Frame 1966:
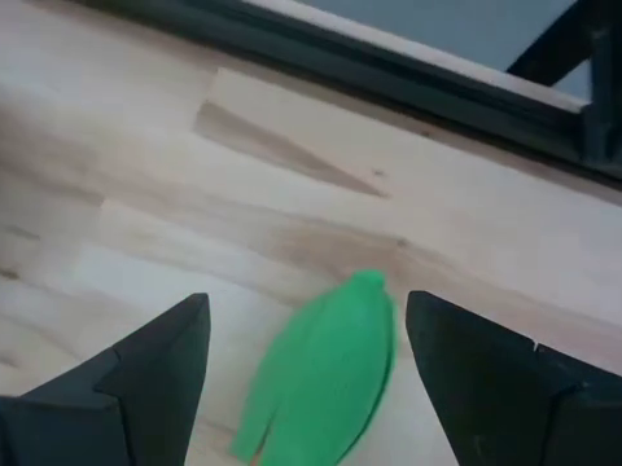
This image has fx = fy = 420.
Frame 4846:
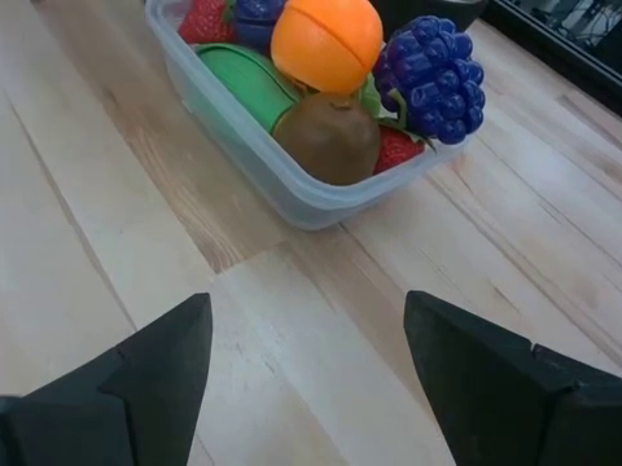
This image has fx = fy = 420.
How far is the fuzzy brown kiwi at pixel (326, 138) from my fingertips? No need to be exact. 0.10 metres
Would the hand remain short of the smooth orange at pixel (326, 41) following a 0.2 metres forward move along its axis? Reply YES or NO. NO
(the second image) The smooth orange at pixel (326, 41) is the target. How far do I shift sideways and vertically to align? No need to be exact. right by 0.01 metres and up by 0.07 metres
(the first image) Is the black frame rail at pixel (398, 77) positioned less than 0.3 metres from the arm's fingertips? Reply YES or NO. YES
